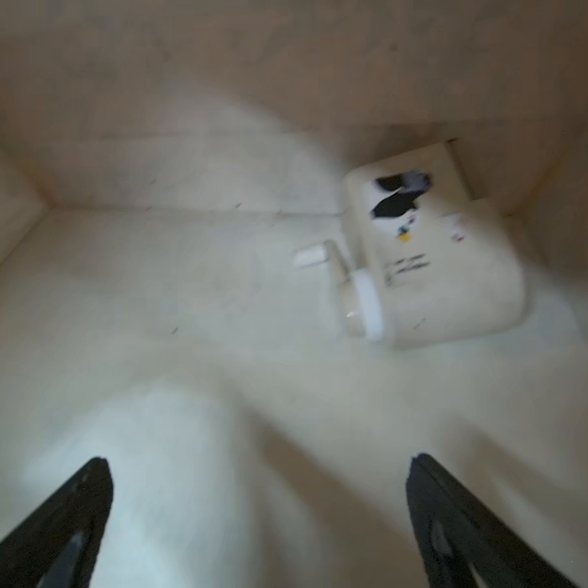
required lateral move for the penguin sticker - right
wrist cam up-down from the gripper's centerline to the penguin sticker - up by 0.05 m
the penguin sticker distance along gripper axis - 0.11 m
